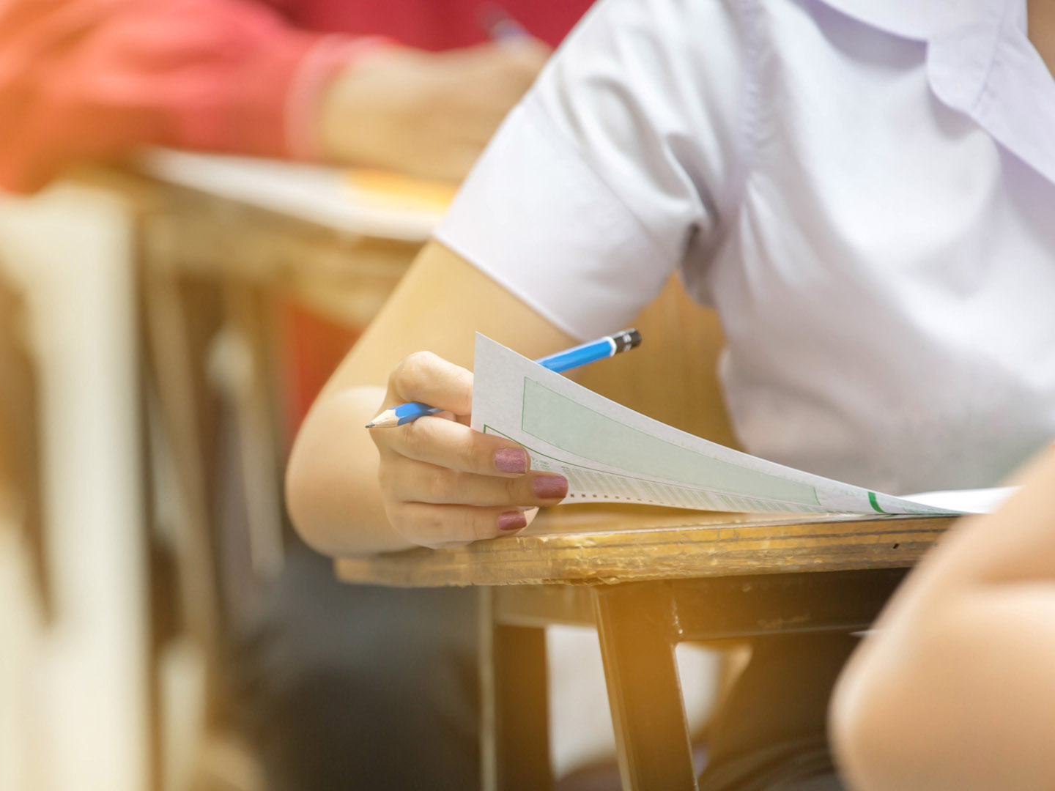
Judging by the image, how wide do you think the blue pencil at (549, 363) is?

0.3 in

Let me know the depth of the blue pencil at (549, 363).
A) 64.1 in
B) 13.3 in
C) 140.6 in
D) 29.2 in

D

